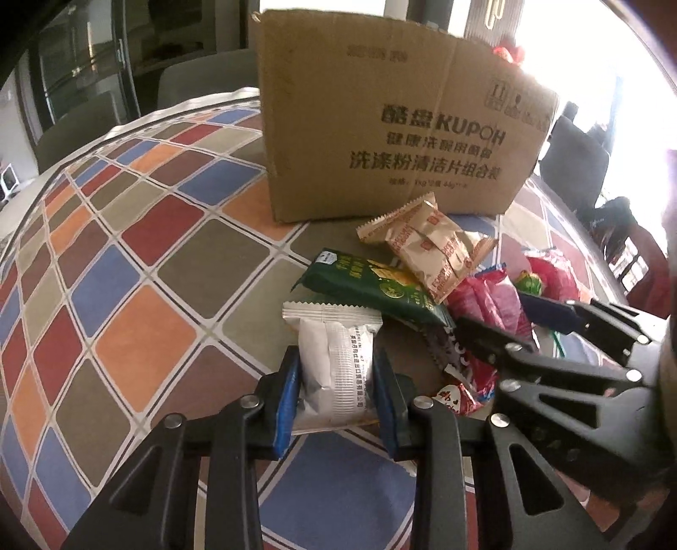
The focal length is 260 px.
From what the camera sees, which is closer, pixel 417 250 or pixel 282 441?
pixel 282 441

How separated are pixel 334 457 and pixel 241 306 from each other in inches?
4.02

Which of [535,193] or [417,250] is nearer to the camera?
[417,250]

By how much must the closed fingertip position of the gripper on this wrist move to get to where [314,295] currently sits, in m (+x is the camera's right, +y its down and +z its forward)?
(-0.013, -0.030, 0.029)

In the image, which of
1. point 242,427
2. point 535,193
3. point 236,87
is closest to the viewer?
point 242,427

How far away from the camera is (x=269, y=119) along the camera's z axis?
116 mm

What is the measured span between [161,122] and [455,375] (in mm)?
596

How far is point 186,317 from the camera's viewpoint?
144 millimetres

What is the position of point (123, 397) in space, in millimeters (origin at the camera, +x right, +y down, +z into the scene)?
(-130, 68, 110)

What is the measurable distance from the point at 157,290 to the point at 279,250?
0.094 meters

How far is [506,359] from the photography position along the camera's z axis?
0.300ft

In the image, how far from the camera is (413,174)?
0.548ft

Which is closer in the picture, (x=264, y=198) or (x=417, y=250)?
(x=417, y=250)

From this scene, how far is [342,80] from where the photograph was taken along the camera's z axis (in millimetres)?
103

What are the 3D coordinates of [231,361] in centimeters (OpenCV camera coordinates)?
(-5.8, 4.1, 13.3)

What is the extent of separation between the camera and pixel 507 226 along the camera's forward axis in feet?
0.733

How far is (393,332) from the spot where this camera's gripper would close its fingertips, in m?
0.040

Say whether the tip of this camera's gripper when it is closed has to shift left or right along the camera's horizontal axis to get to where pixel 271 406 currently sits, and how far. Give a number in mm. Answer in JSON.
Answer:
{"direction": "left", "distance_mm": 20}

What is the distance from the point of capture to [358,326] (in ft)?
0.386

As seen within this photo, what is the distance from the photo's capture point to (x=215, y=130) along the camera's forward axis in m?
0.299

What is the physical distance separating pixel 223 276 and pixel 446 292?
0.461ft

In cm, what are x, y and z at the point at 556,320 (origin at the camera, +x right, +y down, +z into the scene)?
(13.5, 2.0, 11.5)

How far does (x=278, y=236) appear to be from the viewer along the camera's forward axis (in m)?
0.186

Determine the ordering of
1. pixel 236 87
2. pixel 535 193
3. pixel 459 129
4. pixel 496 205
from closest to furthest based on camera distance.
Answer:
pixel 459 129
pixel 496 205
pixel 535 193
pixel 236 87

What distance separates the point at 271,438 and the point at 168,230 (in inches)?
7.67

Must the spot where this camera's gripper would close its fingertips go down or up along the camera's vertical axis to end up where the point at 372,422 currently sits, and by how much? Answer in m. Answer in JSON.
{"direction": "down", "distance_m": 0.023}

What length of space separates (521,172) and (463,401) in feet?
0.657
